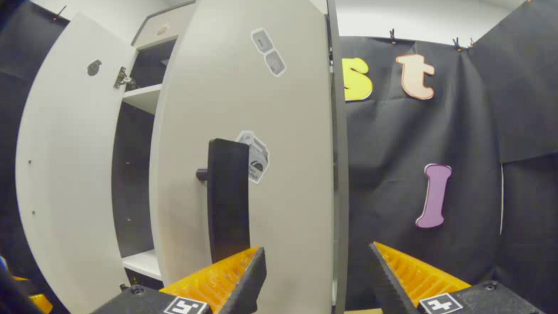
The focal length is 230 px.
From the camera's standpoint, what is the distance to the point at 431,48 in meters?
0.808

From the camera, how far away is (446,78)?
2.507 ft

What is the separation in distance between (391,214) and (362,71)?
27.36 inches

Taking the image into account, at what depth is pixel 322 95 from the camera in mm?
331

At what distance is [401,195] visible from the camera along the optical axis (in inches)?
29.58

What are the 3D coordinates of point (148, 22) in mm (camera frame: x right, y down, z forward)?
(-393, -430, 462)

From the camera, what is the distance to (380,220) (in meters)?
0.758

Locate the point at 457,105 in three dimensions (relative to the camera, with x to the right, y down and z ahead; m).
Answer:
(0.752, -0.258, 0.730)

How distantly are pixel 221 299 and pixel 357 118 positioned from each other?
0.875m

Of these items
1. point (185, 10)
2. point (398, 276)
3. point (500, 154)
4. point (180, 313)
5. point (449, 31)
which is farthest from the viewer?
point (449, 31)

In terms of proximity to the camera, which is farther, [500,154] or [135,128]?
[500,154]

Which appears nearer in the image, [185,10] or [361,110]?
[185,10]

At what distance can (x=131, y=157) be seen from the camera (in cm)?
50.1

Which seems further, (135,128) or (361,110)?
(361,110)

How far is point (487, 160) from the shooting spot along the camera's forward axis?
643mm

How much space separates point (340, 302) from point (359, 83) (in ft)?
2.930

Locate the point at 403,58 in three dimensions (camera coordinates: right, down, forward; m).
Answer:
(0.551, -0.516, 0.838)

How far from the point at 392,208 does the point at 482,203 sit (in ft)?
1.370

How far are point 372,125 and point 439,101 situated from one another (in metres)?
0.340

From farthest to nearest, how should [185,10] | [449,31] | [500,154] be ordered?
1. [449,31]
2. [500,154]
3. [185,10]

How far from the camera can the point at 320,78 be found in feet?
1.088

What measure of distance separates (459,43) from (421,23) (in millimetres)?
248

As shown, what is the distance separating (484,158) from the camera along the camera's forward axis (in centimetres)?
64.8
